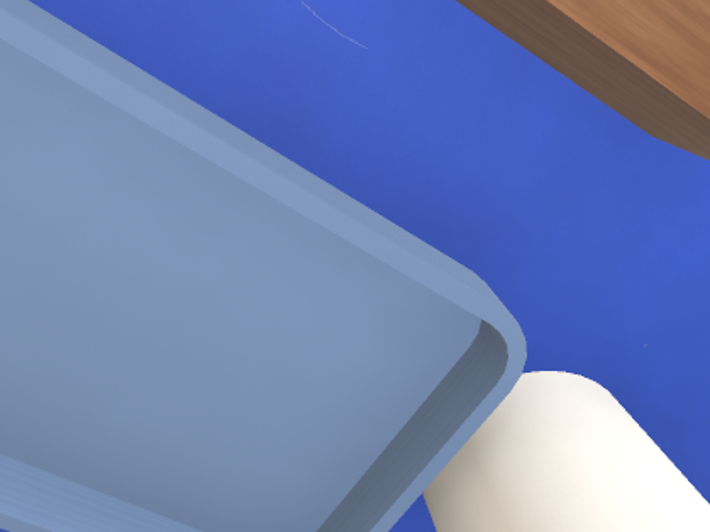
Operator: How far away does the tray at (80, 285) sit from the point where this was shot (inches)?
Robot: 8.5 inches
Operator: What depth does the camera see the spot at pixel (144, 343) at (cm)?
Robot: 22.9 centimeters
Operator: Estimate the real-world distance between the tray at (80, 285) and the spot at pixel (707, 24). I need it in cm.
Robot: 21.7 centimeters
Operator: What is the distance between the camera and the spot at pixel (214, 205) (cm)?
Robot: 21.3 centimeters
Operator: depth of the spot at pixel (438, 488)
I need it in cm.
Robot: 26.0 centimeters
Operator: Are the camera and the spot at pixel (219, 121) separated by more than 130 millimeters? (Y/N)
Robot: Y
